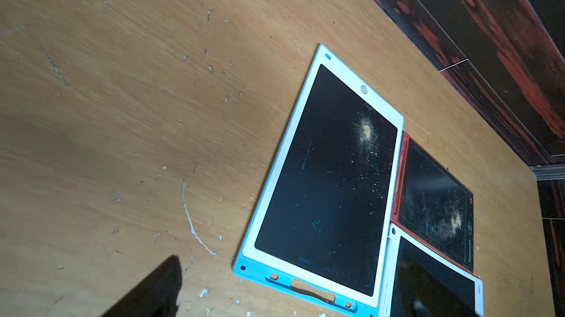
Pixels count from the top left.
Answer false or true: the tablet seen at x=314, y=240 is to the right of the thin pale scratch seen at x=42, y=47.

True

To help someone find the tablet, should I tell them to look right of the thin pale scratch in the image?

Yes

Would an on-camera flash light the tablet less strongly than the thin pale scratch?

Yes

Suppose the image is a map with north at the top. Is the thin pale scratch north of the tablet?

Yes

